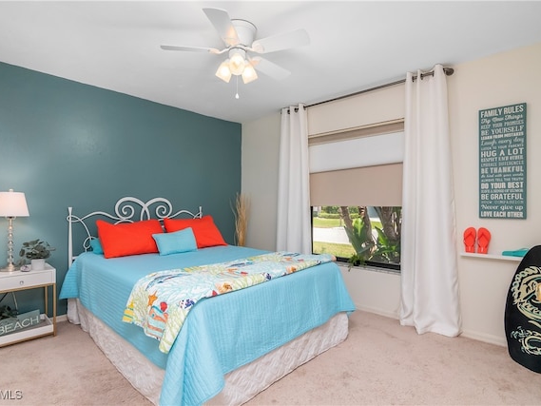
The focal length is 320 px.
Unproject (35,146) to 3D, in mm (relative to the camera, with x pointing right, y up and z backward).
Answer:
(-2280, 545, -3004)

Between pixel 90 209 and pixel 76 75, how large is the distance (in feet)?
4.51

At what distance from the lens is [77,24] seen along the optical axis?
2224 mm

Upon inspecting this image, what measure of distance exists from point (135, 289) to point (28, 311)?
5.69ft

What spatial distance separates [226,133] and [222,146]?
0.77ft

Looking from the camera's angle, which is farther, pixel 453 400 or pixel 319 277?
pixel 319 277

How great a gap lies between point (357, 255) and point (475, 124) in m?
1.84

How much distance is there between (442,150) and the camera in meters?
2.98

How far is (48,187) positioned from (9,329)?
131cm

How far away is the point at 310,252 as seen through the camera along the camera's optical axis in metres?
4.00

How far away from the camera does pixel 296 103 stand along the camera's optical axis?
4.07m

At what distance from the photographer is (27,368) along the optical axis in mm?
2251

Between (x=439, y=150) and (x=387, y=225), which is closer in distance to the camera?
(x=439, y=150)

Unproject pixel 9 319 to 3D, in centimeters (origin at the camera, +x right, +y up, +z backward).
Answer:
(-222, -100, -263)

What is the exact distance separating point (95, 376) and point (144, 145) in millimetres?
2540

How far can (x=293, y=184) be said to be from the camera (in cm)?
413

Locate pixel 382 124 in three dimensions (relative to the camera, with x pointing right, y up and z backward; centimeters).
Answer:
(121, 86, -348)

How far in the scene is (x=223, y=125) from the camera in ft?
15.7

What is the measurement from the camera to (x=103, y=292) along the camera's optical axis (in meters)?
2.46

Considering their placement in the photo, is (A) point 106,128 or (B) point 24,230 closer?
(B) point 24,230

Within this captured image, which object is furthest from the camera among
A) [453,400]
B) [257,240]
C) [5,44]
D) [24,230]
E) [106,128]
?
[257,240]

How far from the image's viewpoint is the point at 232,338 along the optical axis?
73.8 inches

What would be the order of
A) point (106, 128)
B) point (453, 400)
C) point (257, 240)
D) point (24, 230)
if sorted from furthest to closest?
point (257, 240) > point (106, 128) > point (24, 230) > point (453, 400)
